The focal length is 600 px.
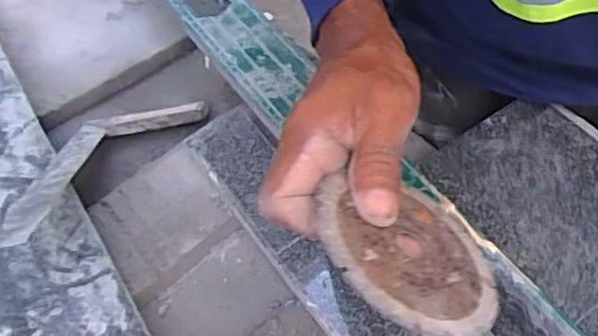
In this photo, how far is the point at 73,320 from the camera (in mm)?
433

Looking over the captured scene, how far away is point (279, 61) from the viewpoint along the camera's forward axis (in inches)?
20.27

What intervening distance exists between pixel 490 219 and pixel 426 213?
0.358 ft

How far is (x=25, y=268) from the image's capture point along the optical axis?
0.46 metres

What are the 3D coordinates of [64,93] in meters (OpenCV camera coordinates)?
(-0.196, -0.063, 0.600)

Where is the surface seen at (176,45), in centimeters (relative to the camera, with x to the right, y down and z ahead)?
(-10.7, -11.5, 62.3)

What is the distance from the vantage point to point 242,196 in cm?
46.5

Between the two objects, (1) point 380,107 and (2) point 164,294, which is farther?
(2) point 164,294

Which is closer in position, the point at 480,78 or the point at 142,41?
the point at 480,78

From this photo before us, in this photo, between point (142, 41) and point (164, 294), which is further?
point (142, 41)

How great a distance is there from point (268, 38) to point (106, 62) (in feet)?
0.56

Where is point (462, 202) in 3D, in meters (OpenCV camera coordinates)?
(0.120, 0.025, 0.423)

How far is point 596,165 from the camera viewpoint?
0.41 m

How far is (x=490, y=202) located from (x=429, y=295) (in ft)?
0.56

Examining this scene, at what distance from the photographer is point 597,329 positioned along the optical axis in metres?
0.34

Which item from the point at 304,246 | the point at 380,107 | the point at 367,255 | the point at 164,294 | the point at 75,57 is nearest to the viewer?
the point at 367,255

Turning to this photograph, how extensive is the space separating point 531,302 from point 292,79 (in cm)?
26.1

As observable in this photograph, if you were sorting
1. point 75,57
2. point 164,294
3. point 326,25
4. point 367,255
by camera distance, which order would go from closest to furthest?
1. point 367,255
2. point 326,25
3. point 164,294
4. point 75,57

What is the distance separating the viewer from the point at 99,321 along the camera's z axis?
1.402 feet

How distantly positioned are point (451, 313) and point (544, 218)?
0.558ft

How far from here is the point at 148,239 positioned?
1.584ft

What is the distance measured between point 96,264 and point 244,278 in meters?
0.10

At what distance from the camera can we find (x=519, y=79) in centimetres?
43.8
